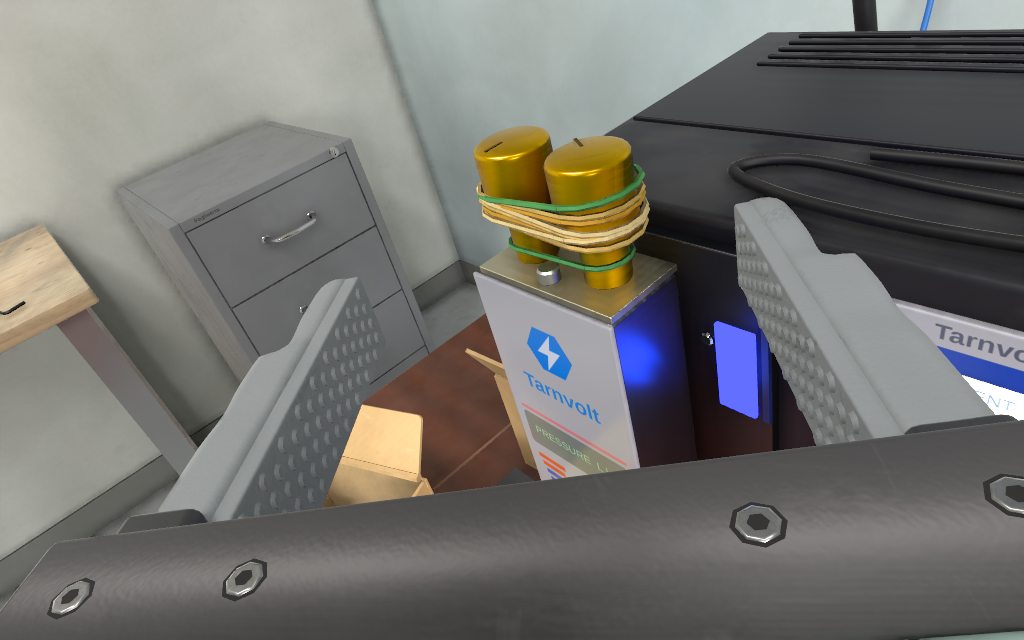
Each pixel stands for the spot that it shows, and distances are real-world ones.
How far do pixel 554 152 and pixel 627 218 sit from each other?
0.108ft

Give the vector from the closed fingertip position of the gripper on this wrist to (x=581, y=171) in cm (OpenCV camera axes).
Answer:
(1.4, -3.6, 4.6)

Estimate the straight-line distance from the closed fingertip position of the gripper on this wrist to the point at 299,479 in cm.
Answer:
7.1

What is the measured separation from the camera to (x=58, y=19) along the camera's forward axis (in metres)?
1.379

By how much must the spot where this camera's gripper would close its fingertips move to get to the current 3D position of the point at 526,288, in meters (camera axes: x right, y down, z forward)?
(-0.002, -0.002, 0.095)

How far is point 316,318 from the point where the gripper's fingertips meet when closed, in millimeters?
53

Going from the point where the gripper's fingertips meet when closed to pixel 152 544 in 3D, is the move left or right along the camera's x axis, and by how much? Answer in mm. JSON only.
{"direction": "left", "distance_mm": 49}

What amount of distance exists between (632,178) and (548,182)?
0.027 meters

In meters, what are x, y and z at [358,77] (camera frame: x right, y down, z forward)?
(-0.444, -0.701, 1.855)

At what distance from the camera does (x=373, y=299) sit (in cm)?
156.7

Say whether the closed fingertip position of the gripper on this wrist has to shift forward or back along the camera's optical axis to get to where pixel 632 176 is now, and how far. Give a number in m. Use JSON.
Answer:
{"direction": "forward", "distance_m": 0.055}

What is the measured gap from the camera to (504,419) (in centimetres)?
62.6

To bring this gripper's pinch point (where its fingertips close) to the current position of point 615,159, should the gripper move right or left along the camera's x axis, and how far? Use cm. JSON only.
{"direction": "right", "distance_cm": 2.4}

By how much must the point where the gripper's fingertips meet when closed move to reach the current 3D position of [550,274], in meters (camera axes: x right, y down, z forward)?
(0.006, -0.007, 0.086)

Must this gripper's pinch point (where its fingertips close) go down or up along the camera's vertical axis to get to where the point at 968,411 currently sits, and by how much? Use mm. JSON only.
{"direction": "down", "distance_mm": 21}

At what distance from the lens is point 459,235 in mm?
2203

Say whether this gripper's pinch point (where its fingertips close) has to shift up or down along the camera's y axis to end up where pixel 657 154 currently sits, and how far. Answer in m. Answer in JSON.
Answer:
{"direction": "up", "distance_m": 0.059}

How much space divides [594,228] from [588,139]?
0.031 meters

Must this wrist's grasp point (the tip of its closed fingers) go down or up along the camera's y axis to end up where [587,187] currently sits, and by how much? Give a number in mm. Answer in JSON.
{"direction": "up", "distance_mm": 31}

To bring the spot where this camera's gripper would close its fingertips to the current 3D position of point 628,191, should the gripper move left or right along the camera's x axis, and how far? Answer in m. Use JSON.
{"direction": "right", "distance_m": 0.029}
